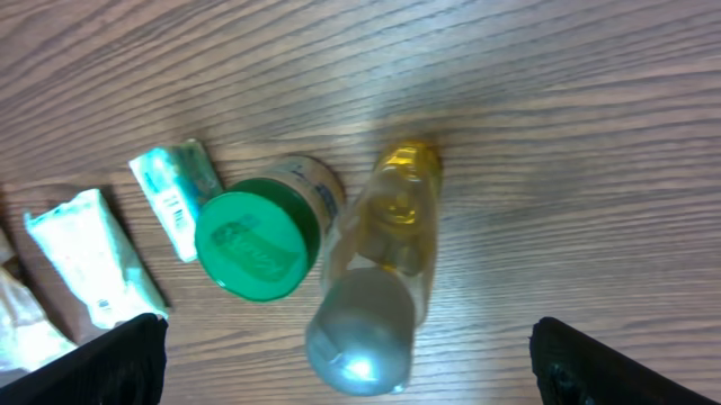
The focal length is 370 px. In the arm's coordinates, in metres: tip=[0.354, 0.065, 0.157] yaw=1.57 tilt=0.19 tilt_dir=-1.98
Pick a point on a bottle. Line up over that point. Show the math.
Bottle: at (376, 279)
Going straight down, the gripper lands at: (358, 325)
Offset right in the picture ≈ 0.003 m
Offset up in the picture ≈ 0.005 m
Picture right, in the arm's axes = (cos(yaw), sin(yaw)) = (cos(1.57), sin(1.57)) = (0.001, 1.000)
Picture up, in the arm's axes = (-sin(yaw), cos(yaw)) = (-1.000, 0.001)
Move = offset right × picture right + offset up × picture up = 0.003 × (0.001, 1.000) + 0.005 × (-1.000, 0.001) = (-0.005, 0.003) m
New position = tip + move = (0.354, 0.065) + (-0.005, 0.003) = (0.349, 0.068) m
Distance to move = √((-0.005)² + 0.003²) = 0.006 m
Lined up already (within 0.02 m)? 0.006 < 0.02, so yes
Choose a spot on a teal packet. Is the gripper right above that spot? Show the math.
Teal packet: at (174, 172)
Going straight down, the gripper lands at: (358, 325)
Offset right in the picture ≈ -0.141 m
Offset up in the picture ≈ 0.002 m
Picture right, in the arm's axes = (cos(yaw), sin(yaw)) = (cos(1.57), sin(1.57)) = (0.001, 1.000)
Picture up, in the arm's axes = (-sin(yaw), cos(yaw)) = (-1.000, 0.001)
Move = offset right × picture right + offset up × picture up = -0.141 × (0.001, 1.000) + 0.002 × (-1.000, 0.001) = (-0.002, -0.141) m
New position = tip + move = (0.354, 0.065) + (-0.002, -0.141) = (0.352, -0.076) m
Distance to move = √((-0.002)² + (-0.141)²) = 0.141 m
Lined up (within 0.02 m)? 0.141 ≥ 0.02, so no
